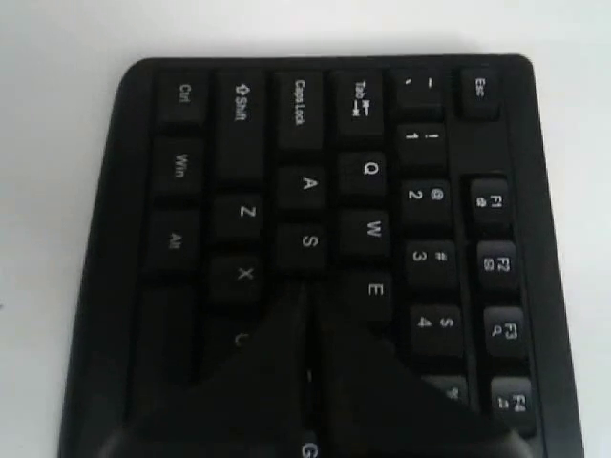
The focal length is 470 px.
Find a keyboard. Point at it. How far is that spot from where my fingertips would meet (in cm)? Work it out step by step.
Where the fingertips would meet: at (311, 341), depth ≈ 12.0 cm
Keyboard: at (383, 180), depth ≈ 14.4 cm
Ahead = object depth - fingertip depth = 14.4 - 12.0 = 2.4 cm
Right of the fingertips ≈ 2.2 cm
Down from the fingertips ≈ -4.3 cm
Straight-line distance = sqrt(ahead^2 + right^2 + down^2) = sqrt(2.4^2 + 2.2^2 + (-4.3)^2) = 5.4 cm
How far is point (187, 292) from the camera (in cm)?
13.8
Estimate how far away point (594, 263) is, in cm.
15.8
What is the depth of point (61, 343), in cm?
15.2
